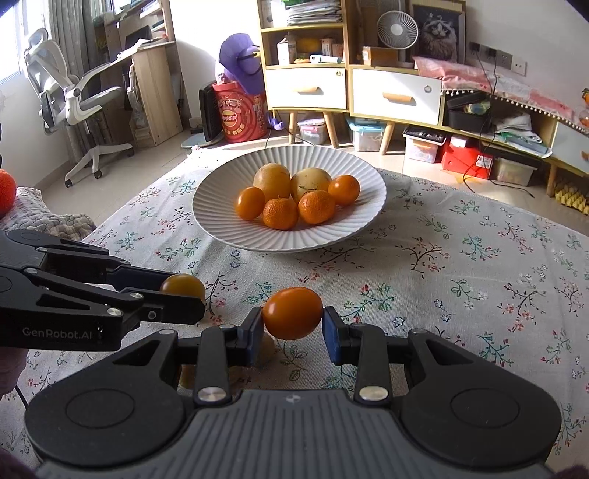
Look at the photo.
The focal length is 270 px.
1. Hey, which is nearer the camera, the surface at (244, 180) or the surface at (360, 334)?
The surface at (360, 334).
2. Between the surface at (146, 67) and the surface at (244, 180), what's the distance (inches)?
65.3 inches.
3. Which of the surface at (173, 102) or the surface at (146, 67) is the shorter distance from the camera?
The surface at (146, 67).
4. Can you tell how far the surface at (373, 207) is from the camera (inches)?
9.9 inches.
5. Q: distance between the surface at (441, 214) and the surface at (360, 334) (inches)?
10.1 inches.
